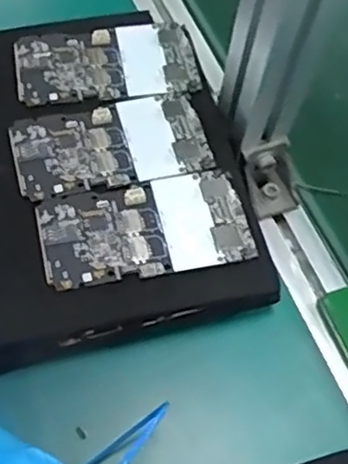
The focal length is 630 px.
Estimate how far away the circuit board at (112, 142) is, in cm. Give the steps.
Endpoints: (14, 163), (203, 129)
Physical span ~ 13.0 cm
Span in pixels = sqrt((203 - 14)**2 + (163 - 129)**2) = 192 px
Depth = focal length * physical span / span in pixels = 630 * 13.0 / 192 = 42.7 cm
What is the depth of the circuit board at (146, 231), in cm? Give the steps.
Endpoints: (40, 246), (243, 211)
Physical span ~ 13.1 cm
Span in pixels = sqrt((243 - 40)**2 + (246 - 211)**2) = 206 px
Depth = focal length * physical span / span in pixels = 630 * 13.1 / 206 = 40.1 cm
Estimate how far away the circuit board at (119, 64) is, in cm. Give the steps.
Endpoints: (15, 72), (194, 54)
Physical span ~ 13.2 cm
Span in pixels = sqrt((194 - 15)**2 + (72 - 54)**2) = 180 px
Depth = focal length * physical span / span in pixels = 630 * 13.2 / 180 = 46.2 cm
